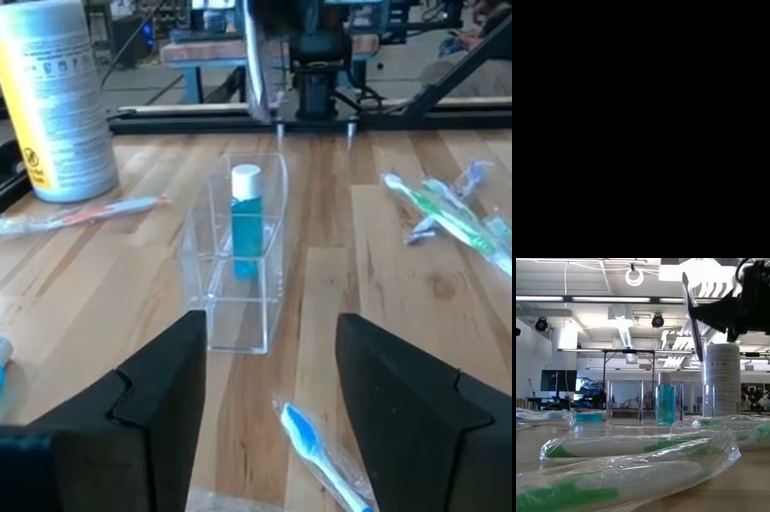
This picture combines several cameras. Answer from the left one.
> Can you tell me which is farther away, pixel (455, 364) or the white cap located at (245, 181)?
The white cap located at (245, 181).
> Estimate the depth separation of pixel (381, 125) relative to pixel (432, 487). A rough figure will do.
About 62cm.
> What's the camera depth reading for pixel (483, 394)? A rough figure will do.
About 7cm.
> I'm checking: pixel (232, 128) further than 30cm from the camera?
Yes.
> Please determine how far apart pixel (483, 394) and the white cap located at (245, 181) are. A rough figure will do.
About 30cm.
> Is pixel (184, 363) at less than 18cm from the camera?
Yes.
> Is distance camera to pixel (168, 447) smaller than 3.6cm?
No.
